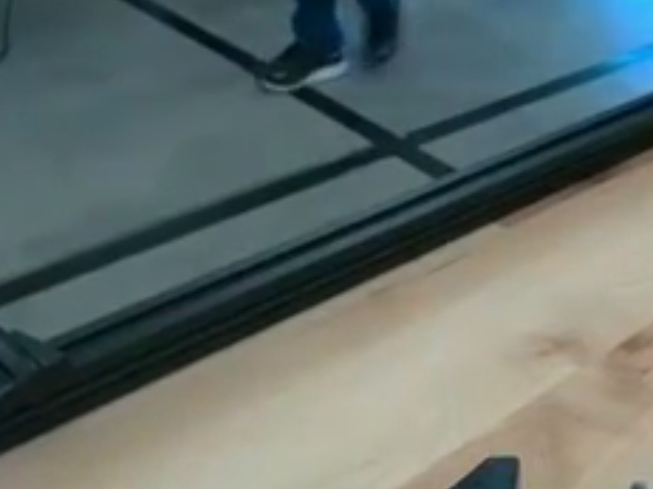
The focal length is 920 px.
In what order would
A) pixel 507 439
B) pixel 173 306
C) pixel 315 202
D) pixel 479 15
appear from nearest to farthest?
pixel 507 439 → pixel 173 306 → pixel 315 202 → pixel 479 15

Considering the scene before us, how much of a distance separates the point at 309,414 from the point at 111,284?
5.434 feet

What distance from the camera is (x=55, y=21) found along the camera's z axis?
318.0 centimetres

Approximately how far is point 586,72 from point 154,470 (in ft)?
8.54

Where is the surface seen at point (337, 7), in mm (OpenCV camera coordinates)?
(57, -772, 3153)

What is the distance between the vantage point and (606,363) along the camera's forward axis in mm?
323

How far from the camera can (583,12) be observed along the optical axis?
311.8 cm

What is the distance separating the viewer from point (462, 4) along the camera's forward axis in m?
3.22

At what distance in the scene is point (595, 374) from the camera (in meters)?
0.32

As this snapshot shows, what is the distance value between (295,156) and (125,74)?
2.365 ft

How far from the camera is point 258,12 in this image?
323.9 centimetres

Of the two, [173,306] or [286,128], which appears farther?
[286,128]

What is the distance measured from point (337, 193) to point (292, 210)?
119mm

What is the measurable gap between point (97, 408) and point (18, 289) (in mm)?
1676

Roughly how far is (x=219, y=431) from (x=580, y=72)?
258.0cm

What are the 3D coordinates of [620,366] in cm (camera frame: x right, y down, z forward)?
(10.7, 4.4, 32.0)

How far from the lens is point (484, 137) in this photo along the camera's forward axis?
2359 millimetres

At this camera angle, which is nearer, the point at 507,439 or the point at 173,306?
the point at 507,439

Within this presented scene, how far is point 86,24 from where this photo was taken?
3176 millimetres

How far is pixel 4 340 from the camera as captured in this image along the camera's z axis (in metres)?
0.32

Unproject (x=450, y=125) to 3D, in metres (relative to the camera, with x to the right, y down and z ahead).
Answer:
(0.331, -0.310, 2.430)

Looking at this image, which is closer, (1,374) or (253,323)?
(1,374)

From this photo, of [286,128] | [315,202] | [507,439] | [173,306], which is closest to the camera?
[507,439]
